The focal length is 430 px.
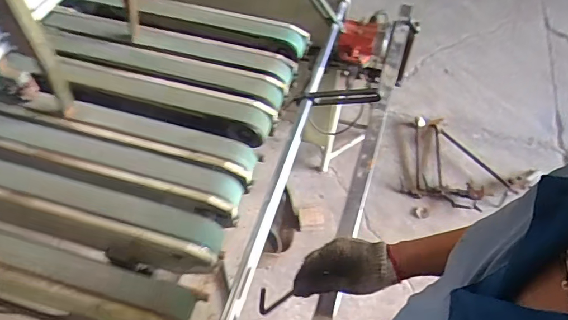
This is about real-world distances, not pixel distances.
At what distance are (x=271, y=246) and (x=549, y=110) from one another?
1.293 metres

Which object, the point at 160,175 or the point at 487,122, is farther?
the point at 487,122

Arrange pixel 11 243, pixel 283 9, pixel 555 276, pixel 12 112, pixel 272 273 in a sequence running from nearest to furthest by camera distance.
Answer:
pixel 555 276, pixel 11 243, pixel 12 112, pixel 283 9, pixel 272 273

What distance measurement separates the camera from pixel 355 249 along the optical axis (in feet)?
1.892

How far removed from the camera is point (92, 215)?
2.143 feet

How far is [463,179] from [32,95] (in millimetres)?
1441

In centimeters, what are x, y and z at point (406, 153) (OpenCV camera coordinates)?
(49.6, -2.8, 173.9)

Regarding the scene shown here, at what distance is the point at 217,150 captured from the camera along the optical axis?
28.30 inches

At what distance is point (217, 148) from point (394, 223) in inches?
40.63

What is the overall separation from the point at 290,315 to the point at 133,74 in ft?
3.064

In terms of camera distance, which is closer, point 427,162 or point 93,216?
point 93,216

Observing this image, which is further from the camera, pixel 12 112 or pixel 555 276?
pixel 12 112

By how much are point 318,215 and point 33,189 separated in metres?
1.039

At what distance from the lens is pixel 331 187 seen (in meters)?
1.659

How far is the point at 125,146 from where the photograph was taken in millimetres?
723

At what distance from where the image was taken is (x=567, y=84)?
1813mm

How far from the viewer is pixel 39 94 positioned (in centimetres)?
76.4

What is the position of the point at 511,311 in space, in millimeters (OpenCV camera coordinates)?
(121, 81, 229)

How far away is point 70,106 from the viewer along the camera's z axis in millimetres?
770

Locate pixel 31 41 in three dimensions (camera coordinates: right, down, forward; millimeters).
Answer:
(-376, -177, 640)

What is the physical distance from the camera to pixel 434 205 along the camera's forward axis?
1603mm

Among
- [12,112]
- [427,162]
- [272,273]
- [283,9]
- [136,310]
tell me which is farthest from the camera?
[427,162]

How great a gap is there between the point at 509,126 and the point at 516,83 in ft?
0.751
